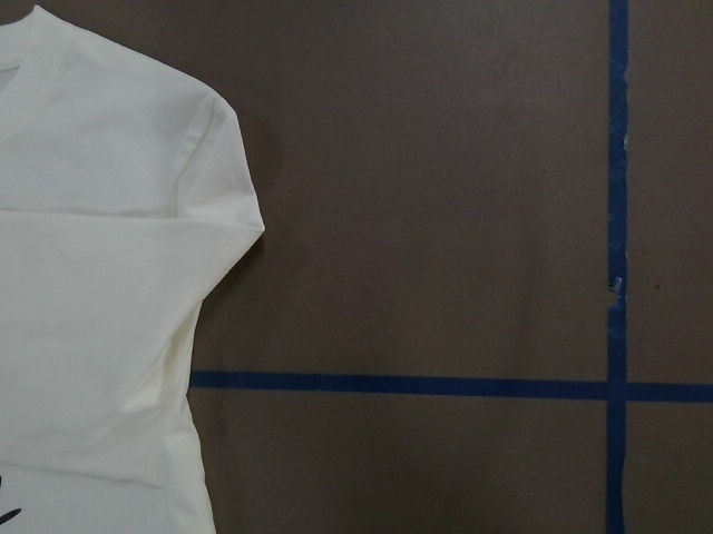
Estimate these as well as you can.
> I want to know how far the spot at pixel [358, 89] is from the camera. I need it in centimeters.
It's roughly 29.9 cm from the lens.
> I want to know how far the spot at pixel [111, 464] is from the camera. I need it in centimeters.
It's roughly 29.2 cm from the lens.
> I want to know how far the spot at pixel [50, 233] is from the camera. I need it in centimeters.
It's roughly 30.8 cm from the lens.
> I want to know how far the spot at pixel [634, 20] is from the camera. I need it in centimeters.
It's roughly 28.7 cm from the lens.
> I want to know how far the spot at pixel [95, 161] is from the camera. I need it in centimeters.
It's roughly 31.0 cm from the lens.
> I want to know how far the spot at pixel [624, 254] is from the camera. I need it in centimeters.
It's roughly 28.3 cm from the lens.
